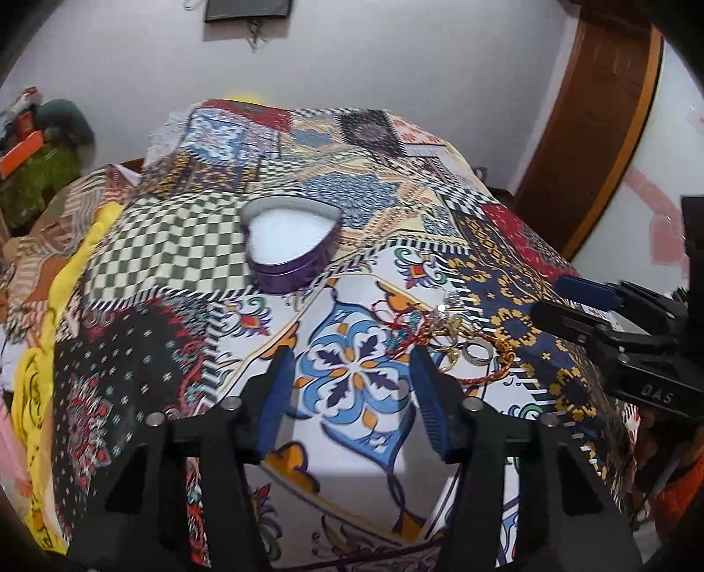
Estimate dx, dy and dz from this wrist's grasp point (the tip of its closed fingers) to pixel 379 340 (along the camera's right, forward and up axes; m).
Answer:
(0.017, 0.031, 0.000)

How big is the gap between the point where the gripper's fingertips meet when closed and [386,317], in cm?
5.3

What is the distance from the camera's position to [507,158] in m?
1.712

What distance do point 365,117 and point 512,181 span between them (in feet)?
5.995

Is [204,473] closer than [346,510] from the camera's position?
Yes

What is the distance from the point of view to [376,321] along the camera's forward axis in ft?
0.567

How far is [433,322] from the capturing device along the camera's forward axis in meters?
0.179

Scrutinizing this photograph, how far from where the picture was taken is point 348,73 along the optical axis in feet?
3.530

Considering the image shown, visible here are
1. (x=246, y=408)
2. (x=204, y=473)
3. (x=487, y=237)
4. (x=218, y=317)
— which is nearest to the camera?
(x=204, y=473)

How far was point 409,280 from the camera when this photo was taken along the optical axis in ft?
0.664

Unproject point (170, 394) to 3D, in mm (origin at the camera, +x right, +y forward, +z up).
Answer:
(-121, 139, -73)

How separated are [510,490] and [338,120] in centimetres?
84.0

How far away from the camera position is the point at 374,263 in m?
0.216

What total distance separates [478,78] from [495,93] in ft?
0.608

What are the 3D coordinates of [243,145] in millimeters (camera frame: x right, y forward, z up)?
(-214, 452, 271)

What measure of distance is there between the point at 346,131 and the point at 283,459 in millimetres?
750

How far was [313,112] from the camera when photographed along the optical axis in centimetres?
69.8

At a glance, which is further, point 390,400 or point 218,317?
point 218,317

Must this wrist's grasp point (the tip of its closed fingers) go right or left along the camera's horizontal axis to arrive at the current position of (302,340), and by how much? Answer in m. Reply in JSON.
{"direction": "left", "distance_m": 0.035}

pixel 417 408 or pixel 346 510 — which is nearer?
pixel 346 510

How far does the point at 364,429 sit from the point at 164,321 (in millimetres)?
171

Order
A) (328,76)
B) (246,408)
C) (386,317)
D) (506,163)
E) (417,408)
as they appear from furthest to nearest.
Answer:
(506,163)
(328,76)
(386,317)
(417,408)
(246,408)

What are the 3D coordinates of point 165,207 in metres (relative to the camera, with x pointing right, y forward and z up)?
(-0.227, 0.261, 0.092)

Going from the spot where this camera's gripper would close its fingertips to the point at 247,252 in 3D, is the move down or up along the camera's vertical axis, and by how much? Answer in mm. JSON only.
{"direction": "up", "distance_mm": 60}

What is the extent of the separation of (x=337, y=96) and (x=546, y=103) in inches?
63.59

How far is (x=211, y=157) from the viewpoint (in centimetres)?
40.6

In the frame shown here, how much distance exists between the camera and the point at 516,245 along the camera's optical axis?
12.38 inches
